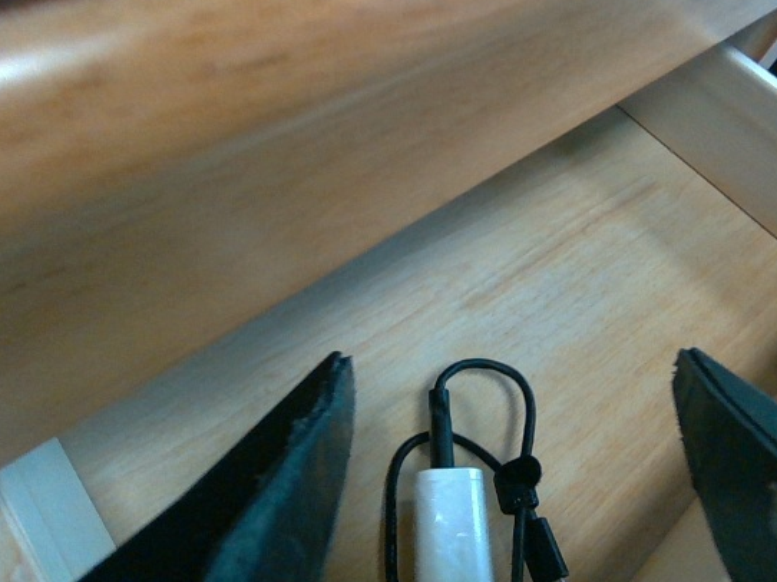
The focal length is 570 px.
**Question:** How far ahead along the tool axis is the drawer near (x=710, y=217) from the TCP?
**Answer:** about 21.3 cm

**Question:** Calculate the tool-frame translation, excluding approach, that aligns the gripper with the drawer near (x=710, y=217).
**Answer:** right by 13.6 cm; down by 7.3 cm

